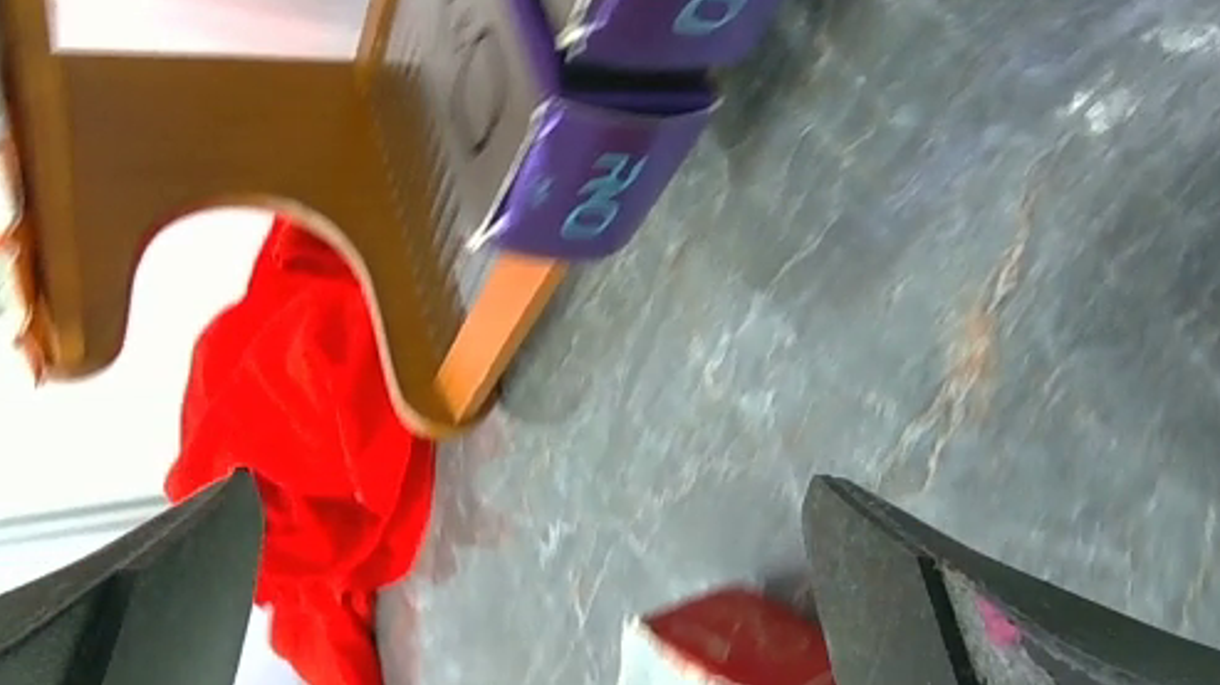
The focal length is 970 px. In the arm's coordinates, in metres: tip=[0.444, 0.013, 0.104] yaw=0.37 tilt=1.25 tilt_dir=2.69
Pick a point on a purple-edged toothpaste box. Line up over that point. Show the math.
Purple-edged toothpaste box: at (567, 154)
Going straight down, the gripper lands at: (948, 450)
Error right in the image ≈ -0.040 m
Error up in the image ≈ 0.058 m
Image right, in the arm's axes = (cos(yaw), sin(yaw)) = (cos(0.37), sin(0.37)) = (0.932, 0.362)
Image up, in the arm's axes = (-sin(yaw), cos(yaw)) = (-0.362, 0.932)
Move = error right × image right + error up × image up = -0.040 × (0.932, 0.362) + 0.058 × (-0.362, 0.932) = (-0.058, 0.040) m
New position = tip + move = (0.444, 0.013) + (-0.058, 0.040) = (0.386, 0.053) m
Length of the move = √((-0.058)² + 0.040²) = 0.070 m
Lined up to begin with (within 0.02 m)? 0.070 ≥ 0.02, so no
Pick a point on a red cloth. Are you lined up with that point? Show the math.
Red cloth: at (288, 399)
Going straight down, the gripper lands at: (948, 450)
Error right in the image ≈ -0.399 m
Error up in the image ≈ -0.031 m (measured in the arm's xy plane; from this camera angle, the point appears above the landing spot)
Image right, in the arm's axes = (cos(yaw), sin(yaw)) = (cos(0.37), sin(0.37)) = (0.932, 0.362)
Image up, in the arm's axes = (-sin(yaw), cos(yaw)) = (-0.362, 0.932)
Move = error right × image right + error up × image up = -0.399 × (0.932, 0.362) + (-0.031) × (-0.362, 0.932) = (-0.361, -0.173) m
New position = tip + move = (0.444, 0.013) + (-0.361, -0.173) = (0.083, -0.160) m
Length of the move = √((-0.361)² + (-0.173)²) = 0.400 m
Lined up (within 0.02 m)? 0.400 ≥ 0.02, so no
